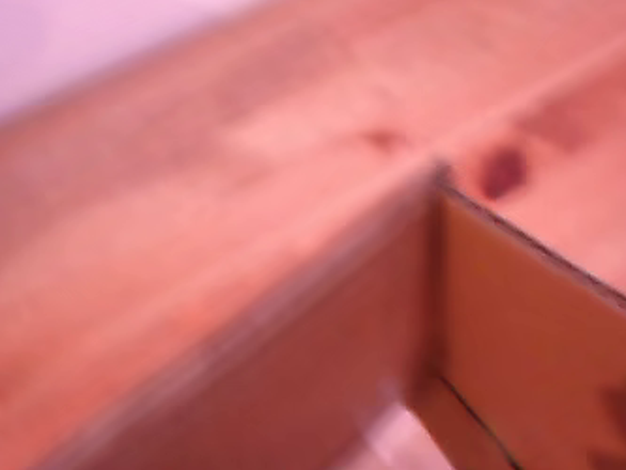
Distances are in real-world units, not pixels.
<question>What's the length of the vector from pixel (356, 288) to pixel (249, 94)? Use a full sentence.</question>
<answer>In the real scene, pixel (356, 288) and pixel (249, 94) are separated by 30.3 cm, point to point.</answer>
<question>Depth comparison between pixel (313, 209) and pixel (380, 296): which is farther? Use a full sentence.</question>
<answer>Of pixel (313, 209) and pixel (380, 296), the more remote from the camera is pixel (313, 209).</answer>
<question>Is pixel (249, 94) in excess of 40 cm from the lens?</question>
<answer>Yes</answer>
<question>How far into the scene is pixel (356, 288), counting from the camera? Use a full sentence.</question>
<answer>From the lens, pixel (356, 288) is about 24.4 cm away.</answer>
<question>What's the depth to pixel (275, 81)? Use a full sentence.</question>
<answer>Pixel (275, 81) has a depth from the camera of 53.1 cm.</answer>
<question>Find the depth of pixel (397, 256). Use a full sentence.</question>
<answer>The distance from the camera to pixel (397, 256) comes out to 24.8 cm.</answer>
